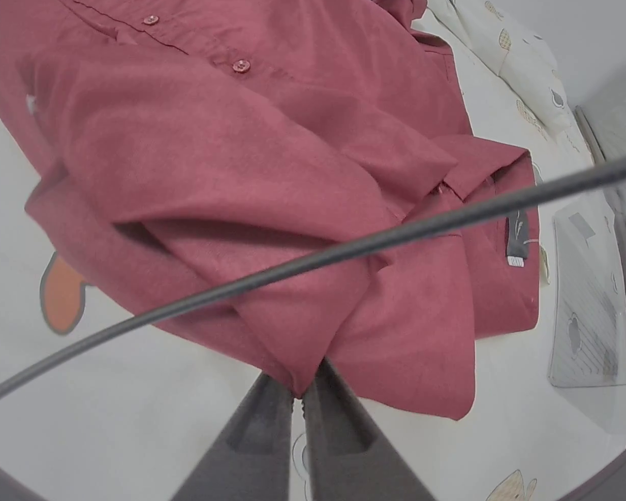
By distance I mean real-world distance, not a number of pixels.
Between pixel (190,374) and pixel (486,155), the distance is 222 mm.
Seen from the camera, pixel (486,155) lies at a depth of 166 mm.
The distance of pixel (434,24) from pixel (106,318) is about 577 mm.
Seen from the camera, pixel (434,24) lies at a depth of 340 mm.
Given pixel (514,54) and pixel (517,165), the farther one from the lens is pixel (514,54).
In camera coordinates, pixel (106,318) has a depth of 86 mm.
Relative to the camera, pixel (190,374) sits at a depth of 92 mm.
